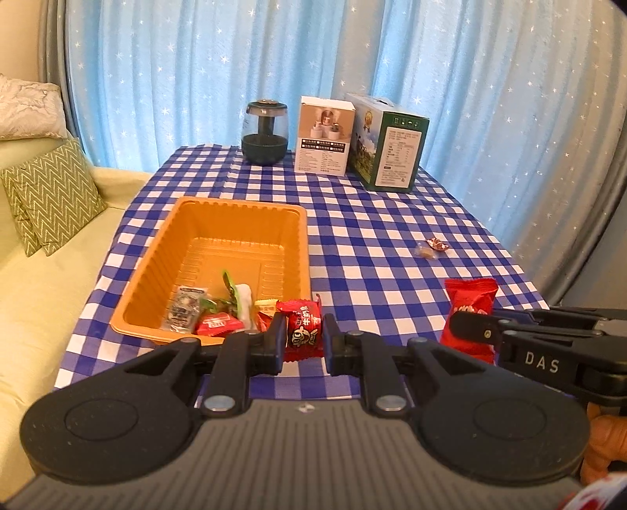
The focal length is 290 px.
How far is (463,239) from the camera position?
586 millimetres

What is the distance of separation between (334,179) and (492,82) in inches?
26.96

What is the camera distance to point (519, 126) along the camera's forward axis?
781 millimetres

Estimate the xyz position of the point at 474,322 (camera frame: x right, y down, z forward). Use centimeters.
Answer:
(11.2, 5.0, 16.7)

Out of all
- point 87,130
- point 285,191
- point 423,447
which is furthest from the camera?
point 87,130

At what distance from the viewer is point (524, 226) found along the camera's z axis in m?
1.073

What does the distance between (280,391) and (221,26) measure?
1072 mm

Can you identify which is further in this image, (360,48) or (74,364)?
(360,48)

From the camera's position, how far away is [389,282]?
1.489 ft

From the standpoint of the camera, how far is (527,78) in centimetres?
66.3

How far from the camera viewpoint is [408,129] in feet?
2.003

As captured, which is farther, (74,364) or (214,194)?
(214,194)

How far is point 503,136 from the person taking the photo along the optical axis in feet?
2.708

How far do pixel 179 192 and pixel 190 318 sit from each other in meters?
0.366

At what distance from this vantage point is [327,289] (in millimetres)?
427

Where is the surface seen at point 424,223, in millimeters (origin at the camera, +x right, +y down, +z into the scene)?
(264, -56, 610)

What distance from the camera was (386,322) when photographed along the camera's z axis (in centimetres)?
38.8

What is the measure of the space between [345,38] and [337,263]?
693 millimetres

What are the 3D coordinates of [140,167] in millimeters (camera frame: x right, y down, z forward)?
(-777, -378, 1181)

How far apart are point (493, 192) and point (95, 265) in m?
1.501

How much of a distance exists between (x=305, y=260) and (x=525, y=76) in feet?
3.350

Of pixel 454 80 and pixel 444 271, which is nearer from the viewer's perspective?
pixel 444 271

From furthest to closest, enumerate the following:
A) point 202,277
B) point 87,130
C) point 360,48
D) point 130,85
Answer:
1. point 87,130
2. point 130,85
3. point 360,48
4. point 202,277
